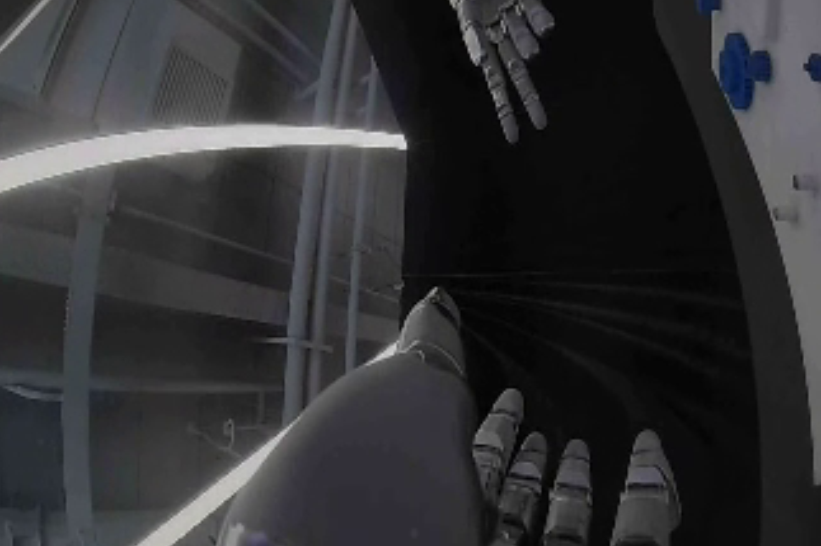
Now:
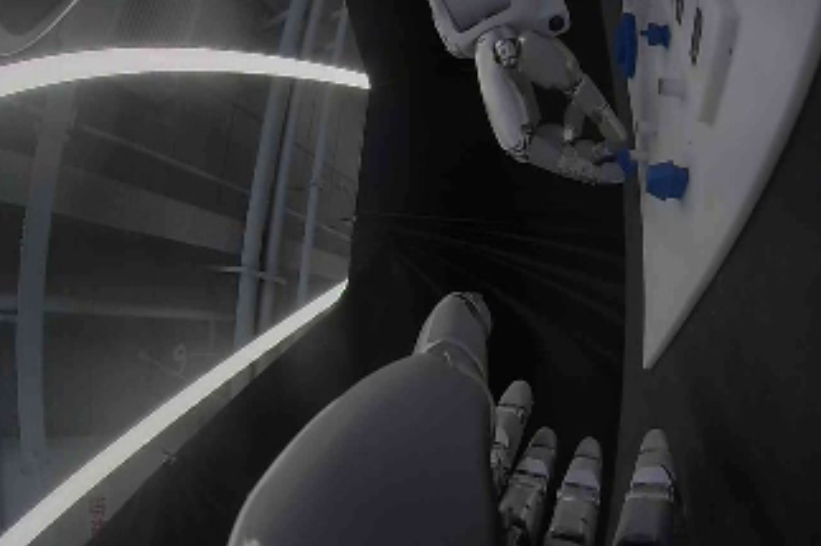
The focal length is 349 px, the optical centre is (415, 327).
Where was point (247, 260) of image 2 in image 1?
[293, 330]
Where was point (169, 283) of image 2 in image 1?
[216, 358]
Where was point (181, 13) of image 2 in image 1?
[214, 91]
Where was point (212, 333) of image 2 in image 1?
[261, 406]
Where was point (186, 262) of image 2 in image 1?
[233, 337]
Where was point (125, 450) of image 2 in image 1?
[175, 532]
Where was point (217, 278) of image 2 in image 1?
[263, 349]
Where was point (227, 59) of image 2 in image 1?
[262, 133]
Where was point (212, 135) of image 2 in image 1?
[252, 209]
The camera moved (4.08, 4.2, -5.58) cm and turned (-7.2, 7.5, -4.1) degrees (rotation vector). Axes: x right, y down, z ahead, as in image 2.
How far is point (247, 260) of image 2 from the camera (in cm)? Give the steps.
Match in image 1: (293, 330)
Lens distortion: too large to triangulate
Depth ≈ 219.5 cm
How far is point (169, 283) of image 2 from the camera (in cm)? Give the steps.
Match in image 1: (216, 358)
Lens distortion: too large to triangulate
Depth ≈ 192.7 cm
